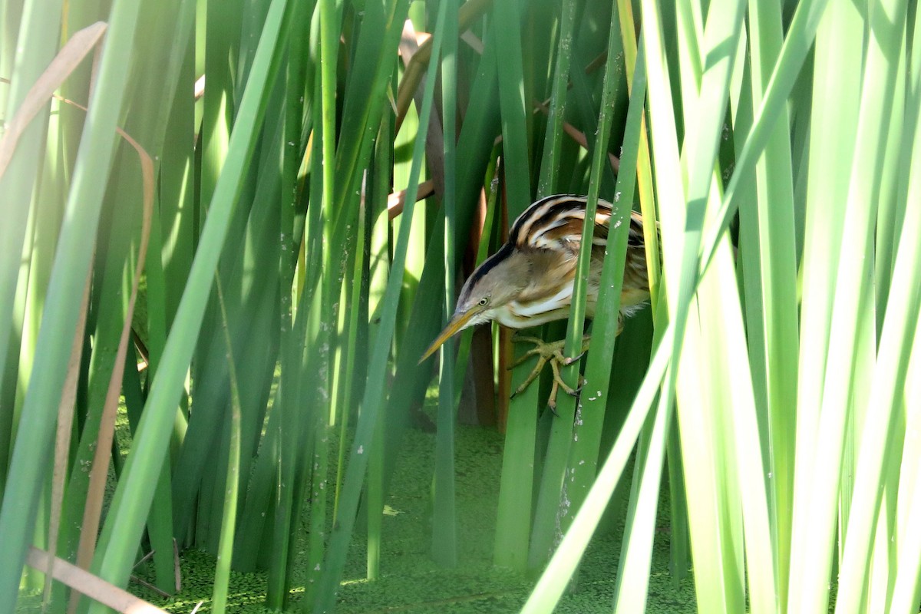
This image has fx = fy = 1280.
the bird at (548, 279) width across (meters): 0.114
lens-to-bird at (548, 279) distance (meters): 1.110
